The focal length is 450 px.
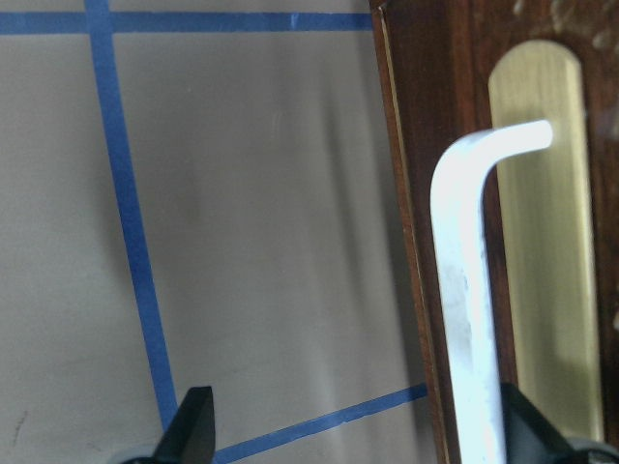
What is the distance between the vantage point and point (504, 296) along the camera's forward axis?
0.591 feet

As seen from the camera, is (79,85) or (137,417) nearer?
(79,85)

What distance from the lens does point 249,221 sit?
0.831 ft

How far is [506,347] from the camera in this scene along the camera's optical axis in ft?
0.604

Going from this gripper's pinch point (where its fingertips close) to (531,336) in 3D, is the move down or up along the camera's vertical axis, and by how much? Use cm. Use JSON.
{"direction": "up", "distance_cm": 1.9}

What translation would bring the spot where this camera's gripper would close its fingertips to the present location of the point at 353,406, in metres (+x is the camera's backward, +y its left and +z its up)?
(-0.130, -0.014, -0.054)

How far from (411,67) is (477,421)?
0.182 m

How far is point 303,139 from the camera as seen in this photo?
0.260m

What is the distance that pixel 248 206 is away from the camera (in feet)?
0.828

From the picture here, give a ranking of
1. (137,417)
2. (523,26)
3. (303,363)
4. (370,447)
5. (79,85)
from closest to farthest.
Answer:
(523,26), (79,85), (137,417), (303,363), (370,447)

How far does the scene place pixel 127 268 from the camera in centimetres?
23.3

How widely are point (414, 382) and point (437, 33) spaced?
8.54 inches

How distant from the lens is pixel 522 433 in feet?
0.392

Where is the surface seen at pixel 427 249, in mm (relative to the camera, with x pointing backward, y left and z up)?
(-272, -70, -10)

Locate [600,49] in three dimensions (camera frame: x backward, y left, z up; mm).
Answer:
(-140, -91, 58)

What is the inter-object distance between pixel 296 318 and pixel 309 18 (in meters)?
0.174

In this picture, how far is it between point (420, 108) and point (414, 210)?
62 millimetres

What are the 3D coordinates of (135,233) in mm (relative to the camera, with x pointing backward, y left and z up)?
(-233, 91, 0)

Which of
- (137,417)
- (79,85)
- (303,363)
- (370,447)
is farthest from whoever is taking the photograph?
(370,447)

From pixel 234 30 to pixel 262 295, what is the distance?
147mm

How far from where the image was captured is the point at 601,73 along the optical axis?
141 millimetres

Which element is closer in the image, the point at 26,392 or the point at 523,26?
the point at 523,26

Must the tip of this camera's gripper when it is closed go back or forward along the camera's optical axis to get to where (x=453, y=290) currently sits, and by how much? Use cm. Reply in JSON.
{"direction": "back", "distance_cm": 2.2}

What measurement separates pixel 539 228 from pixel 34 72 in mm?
229

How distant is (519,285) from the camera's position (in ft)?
0.554

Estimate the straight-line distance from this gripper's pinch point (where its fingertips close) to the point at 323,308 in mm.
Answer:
116

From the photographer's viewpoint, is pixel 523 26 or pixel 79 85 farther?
pixel 79 85
